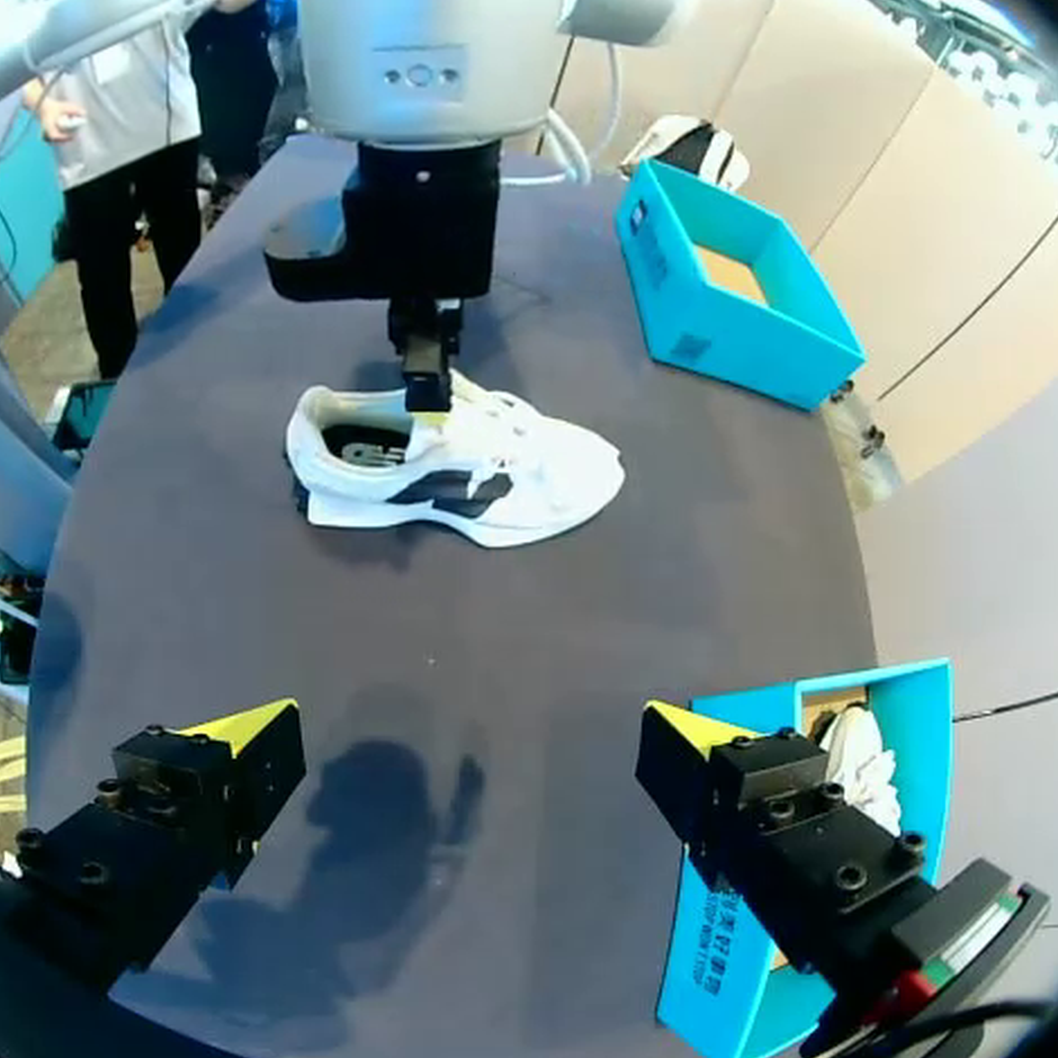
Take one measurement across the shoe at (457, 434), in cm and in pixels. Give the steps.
Physical span ≈ 12.2 cm
Endpoints: (446, 525), (464, 380)
Span in pixels = √((464 − 446)² + (525 − 380)²) = 146 px
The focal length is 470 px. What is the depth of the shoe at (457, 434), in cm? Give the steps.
Depth = focal length × physical span / span in pixels = 470 × 12.2 / 146 = 39.3 cm
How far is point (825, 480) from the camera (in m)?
0.535
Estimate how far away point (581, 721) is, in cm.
37.7
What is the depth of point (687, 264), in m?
0.446
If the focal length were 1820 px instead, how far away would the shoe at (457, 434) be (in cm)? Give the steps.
Depth = focal length × physical span / span in pixels = 1820 × 12.2 / 146 = 152.1 cm
